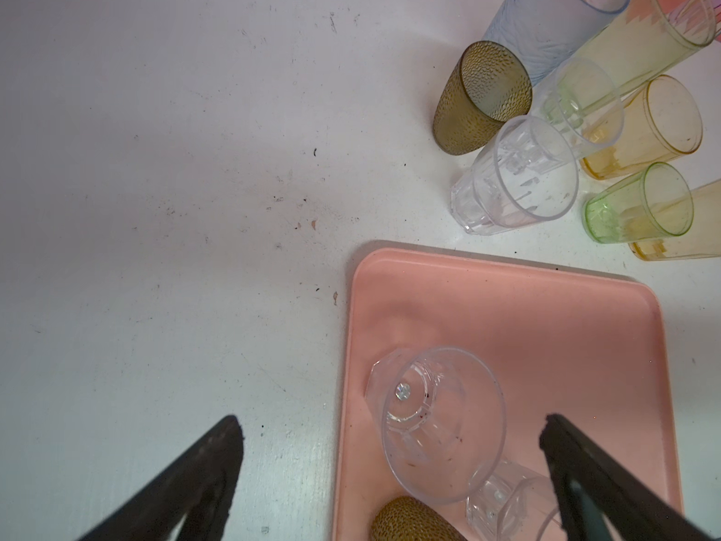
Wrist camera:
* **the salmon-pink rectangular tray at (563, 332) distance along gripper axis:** 21 centimeters
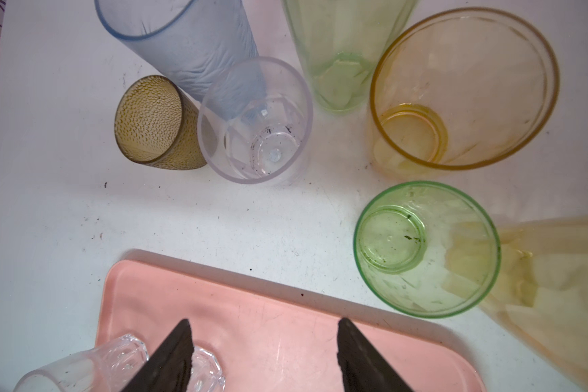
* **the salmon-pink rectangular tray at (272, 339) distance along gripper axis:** 8 centimeters
